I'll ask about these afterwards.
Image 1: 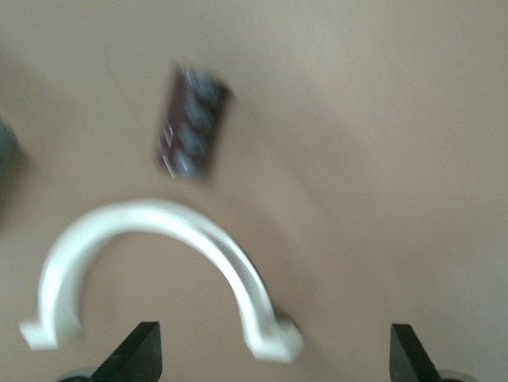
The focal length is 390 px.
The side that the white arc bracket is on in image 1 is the left.
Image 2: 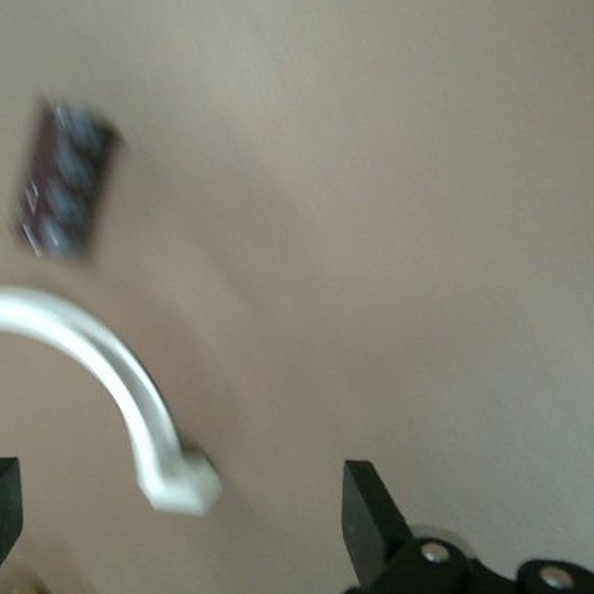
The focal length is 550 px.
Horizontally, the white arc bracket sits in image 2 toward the left.
